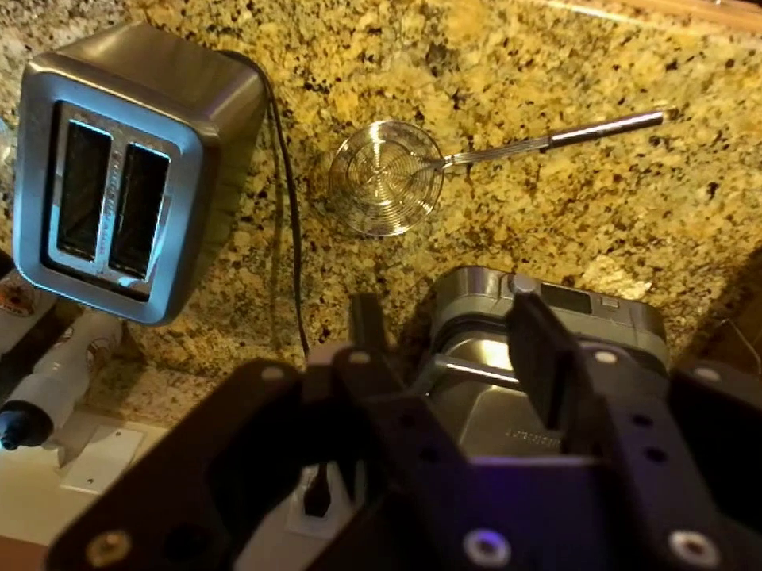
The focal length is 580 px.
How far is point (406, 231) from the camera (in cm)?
76.8
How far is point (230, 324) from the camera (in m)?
0.897
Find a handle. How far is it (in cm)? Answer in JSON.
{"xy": [627, 124], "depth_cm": 65.6}
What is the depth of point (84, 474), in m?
0.802
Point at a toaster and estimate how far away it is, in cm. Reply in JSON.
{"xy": [140, 105], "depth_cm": 51.5}
